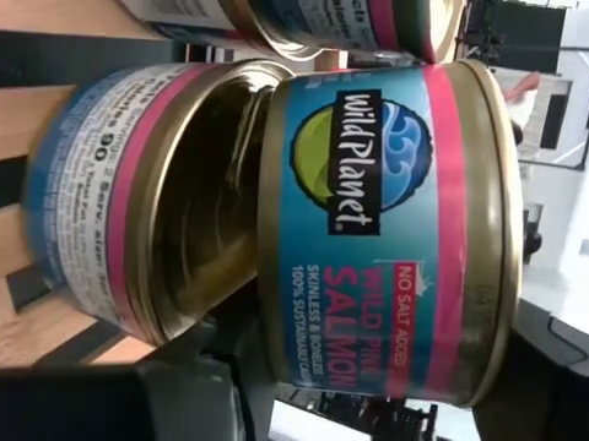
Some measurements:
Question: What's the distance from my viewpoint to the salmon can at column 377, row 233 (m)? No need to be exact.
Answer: 0.07 meters

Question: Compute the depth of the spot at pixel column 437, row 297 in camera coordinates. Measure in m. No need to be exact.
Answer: 0.07 meters

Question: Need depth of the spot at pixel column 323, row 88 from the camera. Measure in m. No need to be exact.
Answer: 0.08 meters

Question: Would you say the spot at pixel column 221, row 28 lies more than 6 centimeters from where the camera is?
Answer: Yes

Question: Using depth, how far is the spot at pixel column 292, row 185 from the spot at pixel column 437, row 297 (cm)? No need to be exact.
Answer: 3 centimeters

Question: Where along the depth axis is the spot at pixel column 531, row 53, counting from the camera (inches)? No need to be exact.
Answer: 117 inches

